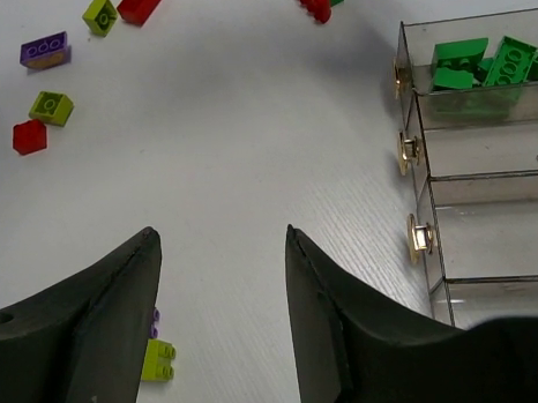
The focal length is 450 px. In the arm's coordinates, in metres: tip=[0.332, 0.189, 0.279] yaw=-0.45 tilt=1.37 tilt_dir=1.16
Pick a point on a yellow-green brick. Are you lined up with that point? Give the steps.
Yellow-green brick: pixel (157, 368)
Going straight down, the gripper lands at: (294, 348)
Error right in the picture ≈ -0.111 m
Error up in the picture ≈ -0.017 m
Picture right, in the arm's axes = (cos(yaw), sin(yaw)) = (cos(-0.45), sin(-0.45)) = (0.900, -0.435)
Picture up, in the arm's axes = (-sin(yaw), cos(yaw)) = (0.435, 0.900)
Move = error right × picture right + error up × picture up = -0.111 × (0.900, -0.435) + (-0.017) × (0.435, 0.900) = (-0.107, 0.033) m
Target = tip + move = (0.332, 0.189) + (-0.107, 0.033) = (0.225, 0.222) m
Length of the move = √((-0.107)² + 0.033²) = 0.112 m
Lined up (within 0.02 m)? 0.112 ≥ 0.02, so no
